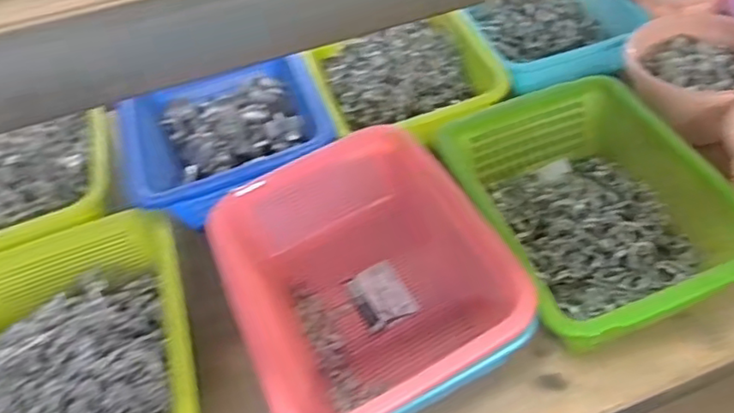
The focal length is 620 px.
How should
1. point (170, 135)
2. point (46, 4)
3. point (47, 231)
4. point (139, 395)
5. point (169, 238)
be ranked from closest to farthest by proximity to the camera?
point (46, 4) → point (139, 395) → point (169, 238) → point (47, 231) → point (170, 135)

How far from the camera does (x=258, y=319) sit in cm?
48.4

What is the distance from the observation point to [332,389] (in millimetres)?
487

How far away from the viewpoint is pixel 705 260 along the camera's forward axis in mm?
487

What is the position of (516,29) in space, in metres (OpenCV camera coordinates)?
(0.179, -0.209, 0.720)

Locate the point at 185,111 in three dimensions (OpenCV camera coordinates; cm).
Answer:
(-19.9, -10.7, 74.7)

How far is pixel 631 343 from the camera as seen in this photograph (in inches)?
18.86

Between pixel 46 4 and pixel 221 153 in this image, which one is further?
pixel 221 153

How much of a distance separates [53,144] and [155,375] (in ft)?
1.101

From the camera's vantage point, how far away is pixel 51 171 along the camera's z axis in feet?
2.253

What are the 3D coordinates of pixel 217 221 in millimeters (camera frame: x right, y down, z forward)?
(-122, 13, 549)

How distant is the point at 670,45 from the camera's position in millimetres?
611

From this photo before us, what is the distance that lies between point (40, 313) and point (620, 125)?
53.2cm

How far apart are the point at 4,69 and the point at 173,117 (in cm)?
57.4

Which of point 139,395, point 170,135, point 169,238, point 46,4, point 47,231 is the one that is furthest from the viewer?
point 170,135

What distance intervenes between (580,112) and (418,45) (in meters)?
0.208

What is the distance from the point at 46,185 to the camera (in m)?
0.679

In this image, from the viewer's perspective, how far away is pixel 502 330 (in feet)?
1.408

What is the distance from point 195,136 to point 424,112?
25.1 centimetres

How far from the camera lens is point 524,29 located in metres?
0.715

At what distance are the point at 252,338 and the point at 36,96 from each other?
0.983ft

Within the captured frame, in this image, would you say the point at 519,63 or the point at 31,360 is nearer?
the point at 31,360
